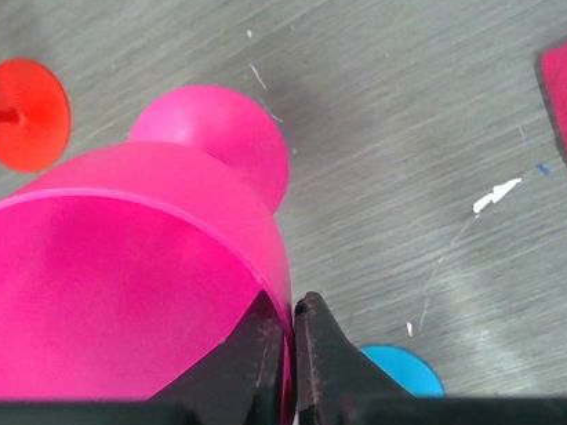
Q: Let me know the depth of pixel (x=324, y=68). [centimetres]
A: Seen from the camera, pixel (x=324, y=68) lies at a depth of 34.0 centimetres.
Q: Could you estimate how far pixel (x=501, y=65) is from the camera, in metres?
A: In this image, the depth of pixel (x=501, y=65) is roughly 0.311 metres.
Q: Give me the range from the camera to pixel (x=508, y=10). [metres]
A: The distance between the lens and pixel (x=508, y=10) is 0.306 metres.
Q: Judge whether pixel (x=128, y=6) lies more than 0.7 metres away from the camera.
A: No
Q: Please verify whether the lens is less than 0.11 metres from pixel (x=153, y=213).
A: No
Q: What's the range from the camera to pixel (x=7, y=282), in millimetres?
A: From the viewpoint of this photo, pixel (x=7, y=282) is 144 millimetres away.
